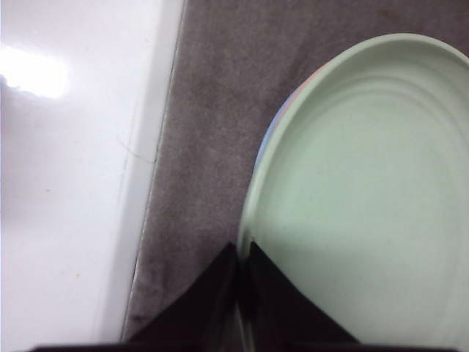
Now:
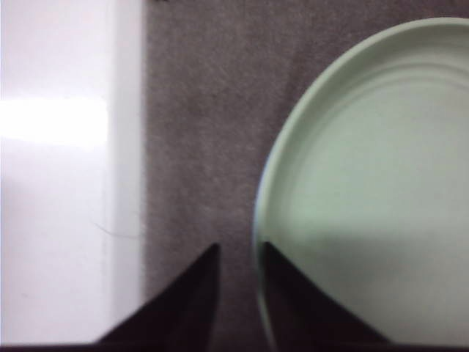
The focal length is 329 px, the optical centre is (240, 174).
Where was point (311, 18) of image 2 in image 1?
[318, 19]
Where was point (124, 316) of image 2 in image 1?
[131, 223]
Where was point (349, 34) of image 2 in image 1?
[343, 39]
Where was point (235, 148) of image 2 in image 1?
[243, 107]
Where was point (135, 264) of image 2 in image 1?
[147, 183]
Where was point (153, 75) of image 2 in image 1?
[189, 32]
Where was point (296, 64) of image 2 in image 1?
[300, 52]
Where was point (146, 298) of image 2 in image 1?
[151, 212]
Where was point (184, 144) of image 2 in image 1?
[203, 94]
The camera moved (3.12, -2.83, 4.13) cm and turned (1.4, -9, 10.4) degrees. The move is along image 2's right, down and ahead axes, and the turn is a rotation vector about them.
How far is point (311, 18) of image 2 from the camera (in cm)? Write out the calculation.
In image 1: (318, 19)
Lens distortion: small
Without the rotation = (318, 19) rotated by (-1.4, 9, -10.4) degrees = (343, 6)
Shift in x = 343 - 311 = 32 px
Pixels from centre = 343 - 240 = 103 px
Depth = (focal length * move right - pixels from centre * move ahead) / shift = (329 * 3.12 - 103 * 4.13) / 32 = (1026.48 - 425.39) / 32 = 601.09 / 32 = 18.8 cm
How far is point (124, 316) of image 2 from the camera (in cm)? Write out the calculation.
In image 1: (131, 223)
Lens distortion: small
Without the rotation = (131, 223) rotated by (-1.4, 9, -10.4) degrees = (196, 243)
Shift in y = 243 - 316 = -73 px
Pixels from centre = 243 - 174 = 69 px
Depth = (focal length * move down - pixels from centre * move ahead) / shift = (329 * (-2.83) - 69 * 4.13) / (-73) = (-931.07 - 284.97) / (-73) = -1216.04 / (-73) = 16.7 cm
